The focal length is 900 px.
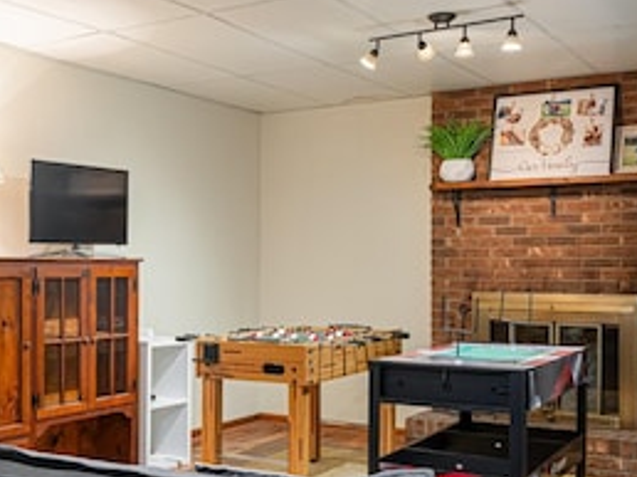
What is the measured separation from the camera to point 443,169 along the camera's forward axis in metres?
6.35

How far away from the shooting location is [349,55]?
17.6 feet

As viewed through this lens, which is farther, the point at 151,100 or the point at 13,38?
the point at 151,100

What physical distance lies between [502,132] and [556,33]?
1378 mm

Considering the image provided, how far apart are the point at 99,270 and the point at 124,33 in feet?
4.12

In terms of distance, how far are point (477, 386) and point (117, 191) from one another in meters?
2.73

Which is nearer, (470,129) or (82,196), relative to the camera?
(82,196)

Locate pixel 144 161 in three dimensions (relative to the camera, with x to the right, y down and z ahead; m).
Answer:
(-1.18, -0.51, 6.03)

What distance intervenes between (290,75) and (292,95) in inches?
26.4

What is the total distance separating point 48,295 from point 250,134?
305 cm

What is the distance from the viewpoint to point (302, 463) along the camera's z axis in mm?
5154

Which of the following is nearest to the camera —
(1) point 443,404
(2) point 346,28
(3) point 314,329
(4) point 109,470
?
(4) point 109,470

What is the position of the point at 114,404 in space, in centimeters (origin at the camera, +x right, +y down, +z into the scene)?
(-114, 92, 489)

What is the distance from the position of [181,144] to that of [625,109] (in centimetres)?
292

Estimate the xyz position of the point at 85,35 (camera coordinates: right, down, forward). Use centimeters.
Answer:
(-124, -106, 478)

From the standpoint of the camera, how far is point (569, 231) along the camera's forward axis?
606 cm

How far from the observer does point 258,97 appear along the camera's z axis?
6.63m

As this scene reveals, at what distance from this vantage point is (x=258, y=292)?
7.25 m

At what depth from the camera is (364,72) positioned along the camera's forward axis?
5863mm

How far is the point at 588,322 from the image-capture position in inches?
234

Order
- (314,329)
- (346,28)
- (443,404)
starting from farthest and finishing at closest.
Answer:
(314,329) → (346,28) → (443,404)

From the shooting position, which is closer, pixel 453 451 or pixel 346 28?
pixel 453 451

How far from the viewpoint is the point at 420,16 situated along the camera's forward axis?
14.9ft
